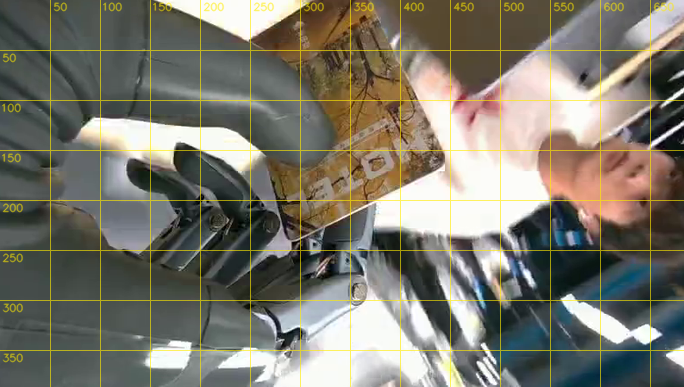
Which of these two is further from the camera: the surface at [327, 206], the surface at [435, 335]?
the surface at [435, 335]
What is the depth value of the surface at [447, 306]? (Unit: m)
1.832 m
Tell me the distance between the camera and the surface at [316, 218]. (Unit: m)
0.126 m
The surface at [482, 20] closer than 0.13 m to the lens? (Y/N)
N
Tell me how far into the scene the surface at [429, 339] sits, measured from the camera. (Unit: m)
1.693 m
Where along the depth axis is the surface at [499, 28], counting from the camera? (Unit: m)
0.266 m
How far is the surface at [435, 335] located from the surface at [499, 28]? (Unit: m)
1.655 m
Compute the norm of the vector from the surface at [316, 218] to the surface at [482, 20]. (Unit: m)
0.225 m
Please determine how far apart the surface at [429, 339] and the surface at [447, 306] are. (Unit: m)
0.210 m
